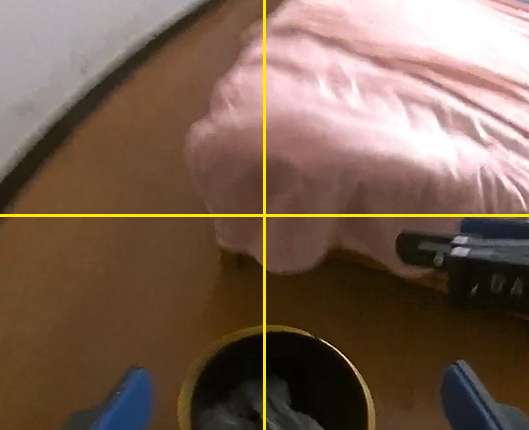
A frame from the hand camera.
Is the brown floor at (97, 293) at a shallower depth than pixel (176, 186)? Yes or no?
Yes

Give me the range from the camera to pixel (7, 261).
About 0.790 metres

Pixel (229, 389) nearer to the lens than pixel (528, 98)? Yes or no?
Yes

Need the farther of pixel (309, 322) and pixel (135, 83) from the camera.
Pixel (135, 83)

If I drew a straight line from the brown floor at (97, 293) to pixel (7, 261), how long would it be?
About 0.263 metres

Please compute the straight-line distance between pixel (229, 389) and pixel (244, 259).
About 0.344 metres

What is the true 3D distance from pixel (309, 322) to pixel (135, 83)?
About 1.027 metres

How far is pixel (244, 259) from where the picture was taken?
About 0.888 metres

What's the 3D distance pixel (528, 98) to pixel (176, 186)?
About 0.949 metres

